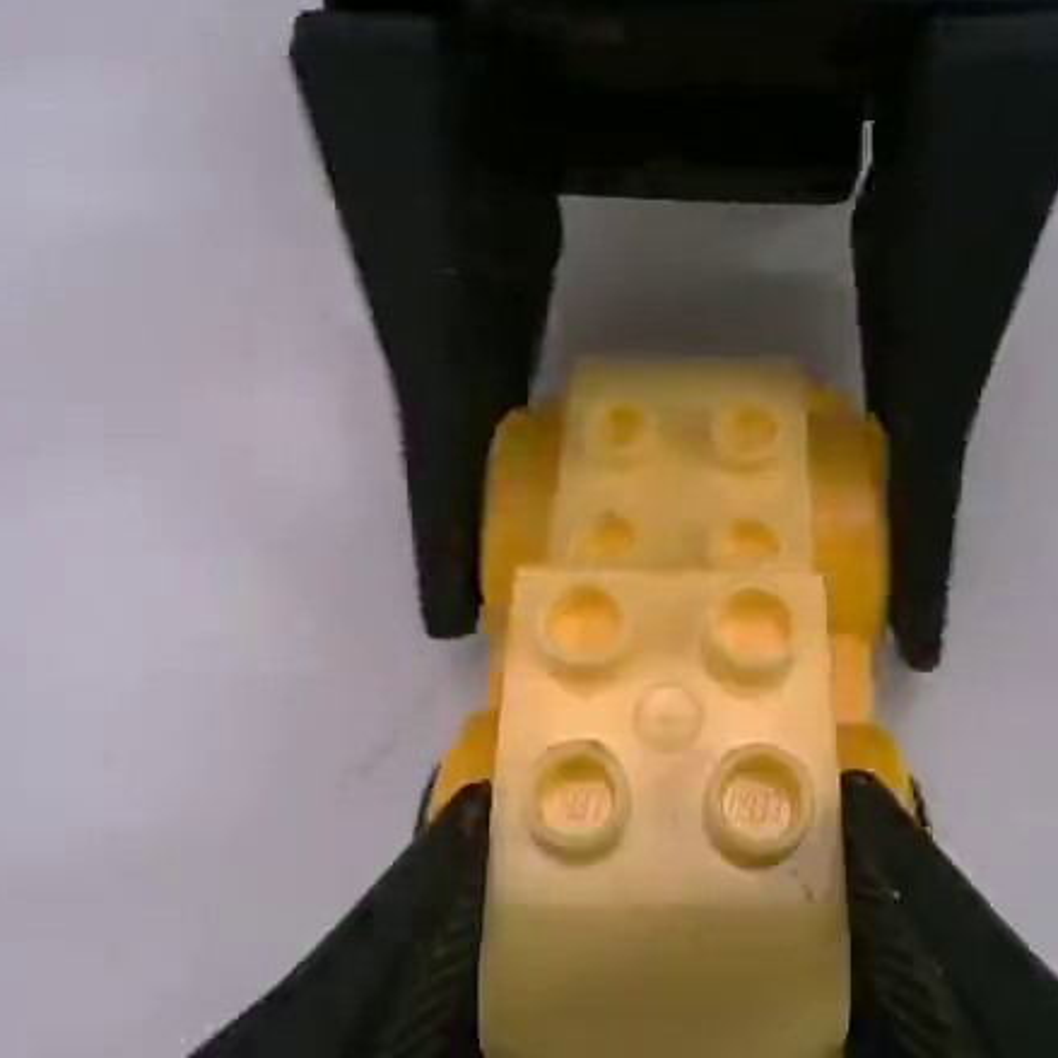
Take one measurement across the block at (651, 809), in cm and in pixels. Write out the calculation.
Real size ≈ 3.2 cm
Edge pixels: (495, 809), (837, 809)
Size in pixels = 837 - 495 = 342 px
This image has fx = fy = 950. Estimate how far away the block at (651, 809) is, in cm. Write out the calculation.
Depth = focal length · real size / size in pixels = 950 · 3.2 / 342 = 8.9 cm
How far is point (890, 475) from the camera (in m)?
0.121
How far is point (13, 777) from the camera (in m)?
0.144
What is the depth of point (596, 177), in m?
0.157
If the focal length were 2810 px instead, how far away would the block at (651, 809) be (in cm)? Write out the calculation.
Depth = focal length · real size / size in pixels = 2810 · 3.2 / 342 = 26.3 cm
